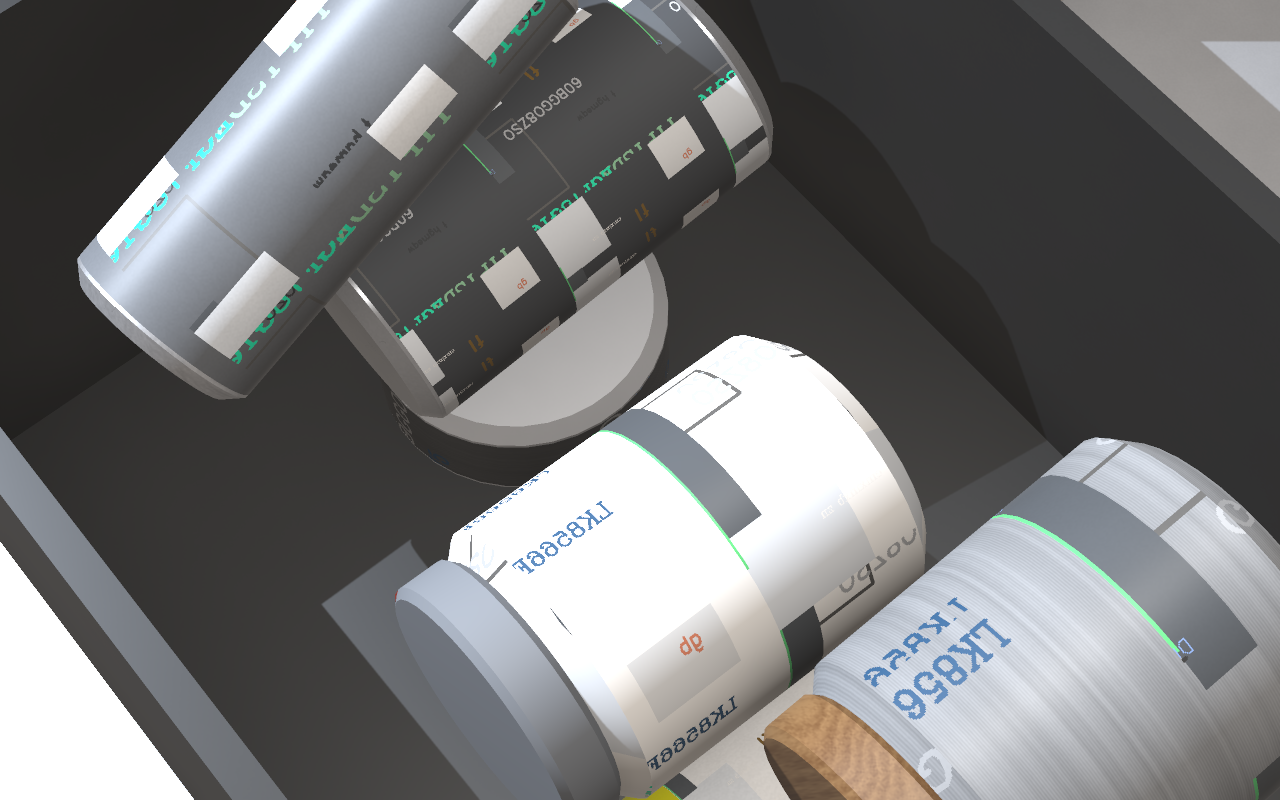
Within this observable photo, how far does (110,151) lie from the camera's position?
637 mm

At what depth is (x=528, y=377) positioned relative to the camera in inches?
26.44

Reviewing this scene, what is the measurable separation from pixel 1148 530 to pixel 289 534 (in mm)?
271

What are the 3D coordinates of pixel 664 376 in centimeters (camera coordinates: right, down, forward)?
(0.7, -0.7, 69.7)

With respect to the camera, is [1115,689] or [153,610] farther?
[153,610]

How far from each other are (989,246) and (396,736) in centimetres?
20.9

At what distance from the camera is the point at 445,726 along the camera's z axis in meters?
0.662

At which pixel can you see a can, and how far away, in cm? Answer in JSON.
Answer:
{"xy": [556, 197], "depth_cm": 62.1}

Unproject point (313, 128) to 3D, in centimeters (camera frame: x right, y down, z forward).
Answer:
(-7.7, -6.4, 56.7)

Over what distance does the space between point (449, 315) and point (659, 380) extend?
0.093m

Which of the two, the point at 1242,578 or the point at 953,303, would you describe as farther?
the point at 953,303

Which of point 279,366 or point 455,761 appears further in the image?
point 279,366

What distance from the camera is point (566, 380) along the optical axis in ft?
2.201

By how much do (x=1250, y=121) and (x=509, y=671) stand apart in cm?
34.5

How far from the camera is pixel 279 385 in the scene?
2.335 feet

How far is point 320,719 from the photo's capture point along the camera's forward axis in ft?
2.179

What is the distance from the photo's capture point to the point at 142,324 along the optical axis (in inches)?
22.41

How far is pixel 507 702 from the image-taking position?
523 mm
